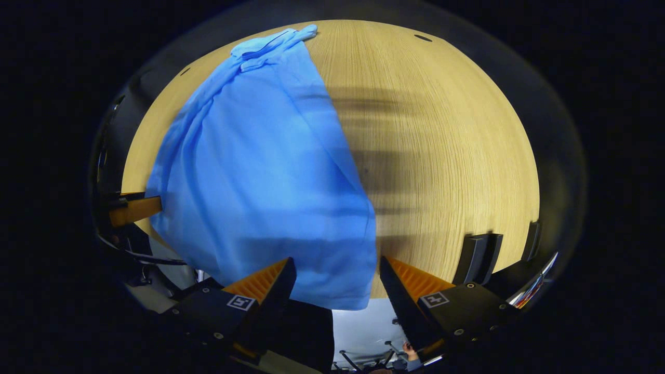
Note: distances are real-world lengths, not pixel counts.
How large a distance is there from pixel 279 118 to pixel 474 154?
0.215 metres

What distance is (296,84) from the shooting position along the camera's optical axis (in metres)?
0.154

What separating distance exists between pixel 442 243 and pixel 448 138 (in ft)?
0.401

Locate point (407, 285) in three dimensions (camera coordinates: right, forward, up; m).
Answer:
(0.049, 0.087, -0.071)

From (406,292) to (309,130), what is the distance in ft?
0.533

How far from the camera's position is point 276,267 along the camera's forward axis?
0.119 meters

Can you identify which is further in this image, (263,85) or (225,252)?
(263,85)

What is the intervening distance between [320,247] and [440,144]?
162 millimetres

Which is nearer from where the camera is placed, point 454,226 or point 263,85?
point 454,226

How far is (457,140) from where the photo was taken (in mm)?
138

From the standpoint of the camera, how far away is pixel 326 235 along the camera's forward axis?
13.3cm

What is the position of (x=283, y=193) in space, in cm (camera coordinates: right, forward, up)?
(-4.3, 13.8, -0.2)

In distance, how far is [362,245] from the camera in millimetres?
132

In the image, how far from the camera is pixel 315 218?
0.443 feet

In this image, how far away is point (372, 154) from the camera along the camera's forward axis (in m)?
0.143

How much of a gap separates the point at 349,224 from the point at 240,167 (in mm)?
117

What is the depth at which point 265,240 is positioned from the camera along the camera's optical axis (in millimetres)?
137

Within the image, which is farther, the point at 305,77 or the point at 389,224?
the point at 305,77

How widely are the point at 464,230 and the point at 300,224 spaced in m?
0.161

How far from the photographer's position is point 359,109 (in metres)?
0.150

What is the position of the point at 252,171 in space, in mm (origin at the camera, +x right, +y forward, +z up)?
(-74, 141, 21)
